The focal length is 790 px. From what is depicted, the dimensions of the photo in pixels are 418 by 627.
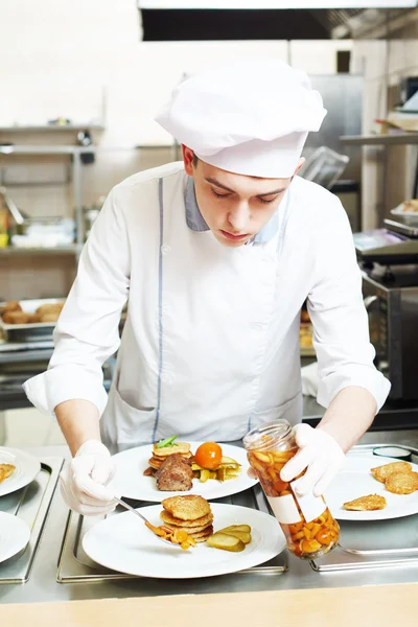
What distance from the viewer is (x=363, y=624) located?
94 centimetres

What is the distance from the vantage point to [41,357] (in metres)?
3.29

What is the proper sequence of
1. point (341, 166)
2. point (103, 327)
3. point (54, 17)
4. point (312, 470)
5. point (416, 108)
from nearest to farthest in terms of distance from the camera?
point (312, 470) < point (103, 327) < point (416, 108) < point (341, 166) < point (54, 17)

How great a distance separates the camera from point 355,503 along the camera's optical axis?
124 cm

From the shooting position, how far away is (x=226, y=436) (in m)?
1.66

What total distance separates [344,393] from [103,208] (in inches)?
23.9

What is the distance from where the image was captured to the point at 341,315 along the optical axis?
1535 mm

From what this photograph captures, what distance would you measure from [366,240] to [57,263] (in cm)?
367

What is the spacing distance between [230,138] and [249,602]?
0.65m

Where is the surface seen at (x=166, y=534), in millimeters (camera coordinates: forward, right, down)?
(1157, -62, 322)

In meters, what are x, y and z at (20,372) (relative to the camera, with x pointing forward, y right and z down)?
(3.35, -0.80, 0.25)

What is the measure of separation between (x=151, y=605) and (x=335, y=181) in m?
3.67

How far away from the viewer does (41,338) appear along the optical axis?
3.34 meters

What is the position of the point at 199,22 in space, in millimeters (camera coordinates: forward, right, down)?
(2822, -35, -1033)

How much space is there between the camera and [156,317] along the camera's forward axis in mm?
1587

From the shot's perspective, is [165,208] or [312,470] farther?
[165,208]

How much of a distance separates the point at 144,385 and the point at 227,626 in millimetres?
760

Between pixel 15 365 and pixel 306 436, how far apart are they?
8.05ft

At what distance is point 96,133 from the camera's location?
5.84 meters

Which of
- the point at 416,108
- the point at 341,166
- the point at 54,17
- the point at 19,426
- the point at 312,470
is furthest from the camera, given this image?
the point at 54,17

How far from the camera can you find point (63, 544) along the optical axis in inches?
46.1

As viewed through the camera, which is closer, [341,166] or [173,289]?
[173,289]

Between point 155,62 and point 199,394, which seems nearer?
point 199,394
